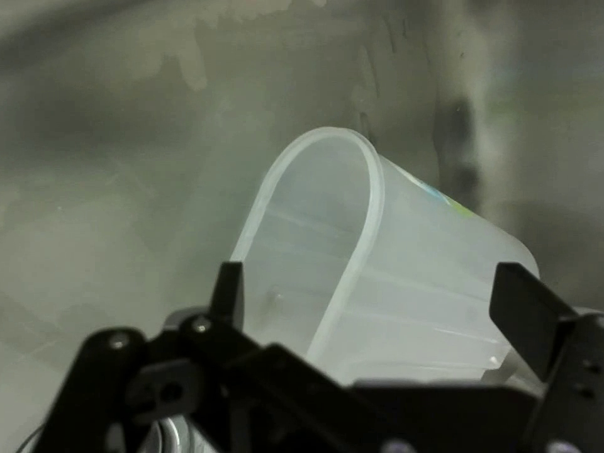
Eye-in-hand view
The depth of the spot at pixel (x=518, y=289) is 14.6 cm.
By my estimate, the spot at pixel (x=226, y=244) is 29.6 cm from the camera.
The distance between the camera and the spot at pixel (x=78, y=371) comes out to 9.5 cm.
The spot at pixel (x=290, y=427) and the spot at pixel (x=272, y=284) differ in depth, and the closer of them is the spot at pixel (x=290, y=427).
